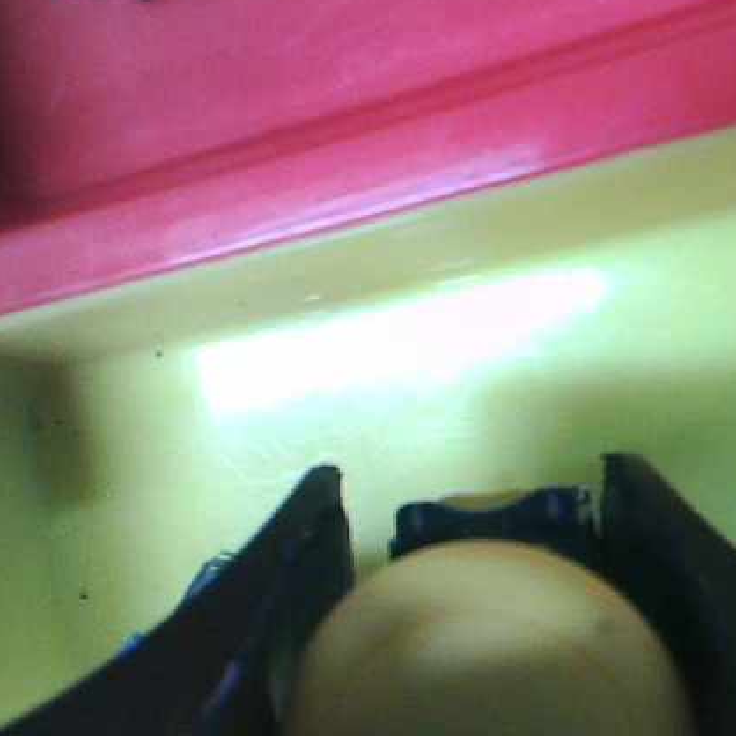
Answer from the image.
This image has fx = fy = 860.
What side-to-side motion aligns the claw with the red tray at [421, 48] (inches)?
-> Left: 0.5 inches.
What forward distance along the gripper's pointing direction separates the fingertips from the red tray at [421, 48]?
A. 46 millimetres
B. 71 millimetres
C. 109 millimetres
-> B. 71 millimetres
